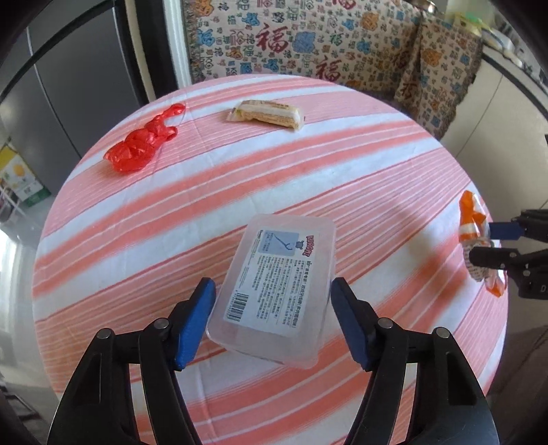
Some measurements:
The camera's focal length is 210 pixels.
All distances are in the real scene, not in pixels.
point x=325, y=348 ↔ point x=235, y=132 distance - 22.7 centimetres.
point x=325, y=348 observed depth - 11.9 centimetres.
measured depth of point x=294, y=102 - 26.9 centimetres.
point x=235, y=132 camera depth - 22.4 centimetres.
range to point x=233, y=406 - 9.6 centimetres.
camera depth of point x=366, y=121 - 25.8 centimetres.
